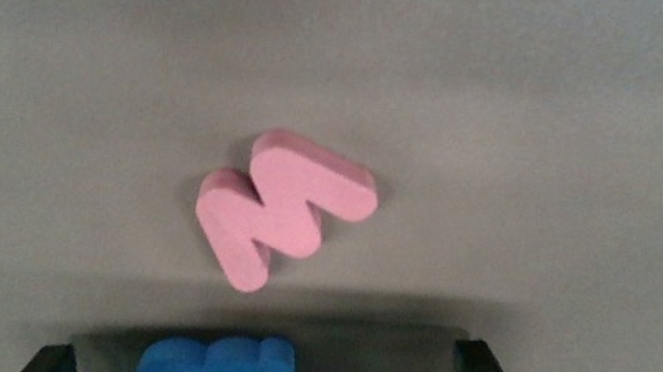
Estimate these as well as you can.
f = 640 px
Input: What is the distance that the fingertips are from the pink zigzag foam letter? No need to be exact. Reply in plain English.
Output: 6 cm from the fingertips.
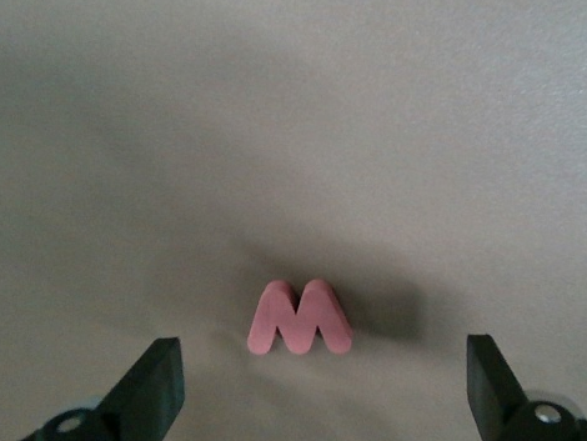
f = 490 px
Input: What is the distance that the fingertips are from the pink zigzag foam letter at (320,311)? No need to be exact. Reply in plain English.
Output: 1 cm from the fingertips.
